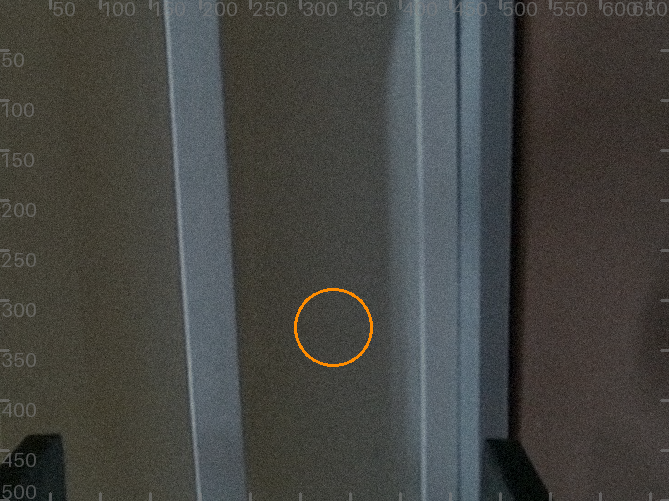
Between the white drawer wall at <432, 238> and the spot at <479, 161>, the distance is 2.5 centimeters.
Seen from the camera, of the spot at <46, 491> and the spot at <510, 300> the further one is the spot at <510, 300>.
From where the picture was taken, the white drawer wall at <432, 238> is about 19.7 centimeters away.
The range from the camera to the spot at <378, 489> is 24.4 centimeters.
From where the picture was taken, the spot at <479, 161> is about 19.1 centimeters away.
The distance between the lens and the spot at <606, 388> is 18.0 centimeters.
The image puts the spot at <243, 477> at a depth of 18.3 centimeters.
